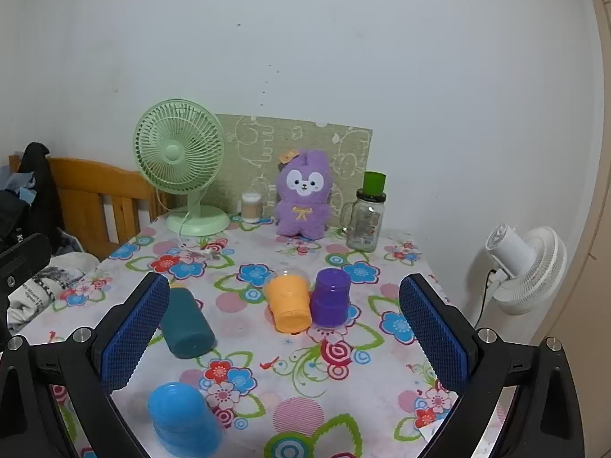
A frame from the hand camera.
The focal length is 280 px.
1. Along the camera's depth axis, is the orange cup at [288, 304] farther or closer than the green desk fan at [182, 163]?
closer
2. Should the green desk fan at [182, 163] be moved right or left so that it lands in the horizontal middle of the photo?
right
3. Based on the photo, is the purple cup at [331, 297] narrow enough to grip with fingers that open to 10 cm?
Yes.
